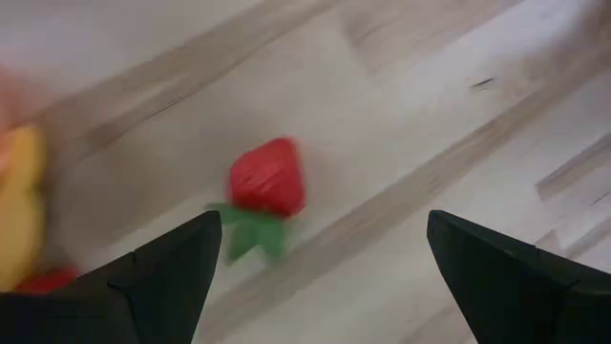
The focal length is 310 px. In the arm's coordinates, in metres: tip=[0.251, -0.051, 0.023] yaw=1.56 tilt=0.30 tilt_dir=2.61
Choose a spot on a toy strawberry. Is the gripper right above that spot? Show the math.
Toy strawberry: at (265, 179)
Spot straight below the gripper: (314, 200)
Offset right in the picture: about -0.023 m
Offset up in the picture: about 0.014 m
Picture right, in the arm's axes = (cos(yaw), sin(yaw)) = (cos(1.56), sin(1.56)) = (0.011, 1.000)
Picture up, in the arm's axes = (-sin(yaw), cos(yaw)) = (-1.000, 0.011)
Move = offset right * picture right + offset up * picture up = -0.023 * (0.011, 1.000) + 0.014 * (-1.000, 0.011) = (-0.014, -0.023) m
New position = tip + move = (0.251, -0.051) + (-0.014, -0.023) = (0.237, -0.074) m
Distance to move = sqrt((-0.014)^2 + (-0.023)^2) = 0.027 m
Lined up (within 0.02 m)? 0.027 >= 0.02, so no
